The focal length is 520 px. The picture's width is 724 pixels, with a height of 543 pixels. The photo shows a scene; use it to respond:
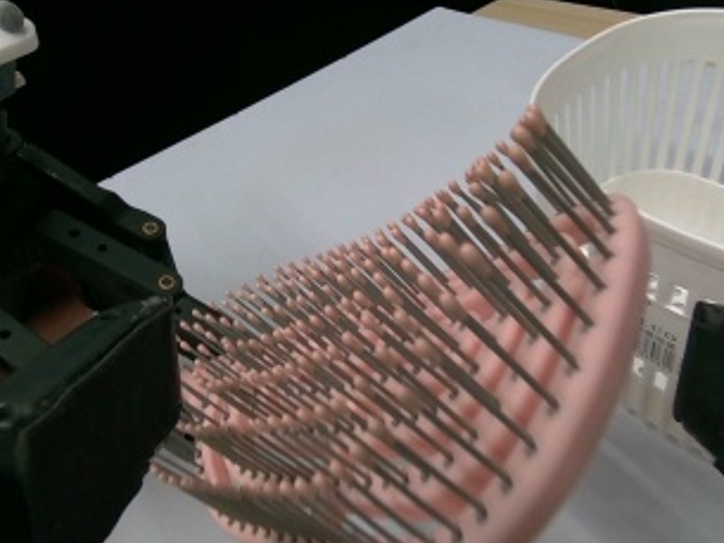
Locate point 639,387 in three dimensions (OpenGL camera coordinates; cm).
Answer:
(9.4, -4.0, -17.2)

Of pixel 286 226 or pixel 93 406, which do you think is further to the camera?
pixel 286 226

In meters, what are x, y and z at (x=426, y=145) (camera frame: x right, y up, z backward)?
(0.045, 0.087, -0.358)

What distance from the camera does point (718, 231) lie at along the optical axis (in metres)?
0.22

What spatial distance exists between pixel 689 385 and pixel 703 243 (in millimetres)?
44

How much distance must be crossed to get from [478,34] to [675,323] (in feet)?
1.30

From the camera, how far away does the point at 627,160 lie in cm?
23.4

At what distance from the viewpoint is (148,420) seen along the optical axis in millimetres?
78

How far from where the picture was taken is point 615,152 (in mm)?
231

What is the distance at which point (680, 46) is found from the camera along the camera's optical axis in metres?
0.20

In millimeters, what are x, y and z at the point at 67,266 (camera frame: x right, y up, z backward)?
(-98, 2, -173)

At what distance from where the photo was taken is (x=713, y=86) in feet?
0.65

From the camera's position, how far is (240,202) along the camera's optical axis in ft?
1.22

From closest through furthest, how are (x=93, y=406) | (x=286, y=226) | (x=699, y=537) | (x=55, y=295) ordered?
1. (x=93, y=406)
2. (x=699, y=537)
3. (x=55, y=295)
4. (x=286, y=226)

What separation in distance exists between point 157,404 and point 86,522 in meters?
0.02

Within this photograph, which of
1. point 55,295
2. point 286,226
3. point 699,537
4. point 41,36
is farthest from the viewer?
point 41,36

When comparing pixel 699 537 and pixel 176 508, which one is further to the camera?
pixel 176 508

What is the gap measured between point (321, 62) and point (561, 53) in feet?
2.42

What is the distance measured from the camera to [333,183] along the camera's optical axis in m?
0.36

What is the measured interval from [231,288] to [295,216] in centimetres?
6.6

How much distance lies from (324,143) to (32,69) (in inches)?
27.08

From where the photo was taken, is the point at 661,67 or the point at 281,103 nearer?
the point at 661,67

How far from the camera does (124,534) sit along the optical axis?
217mm
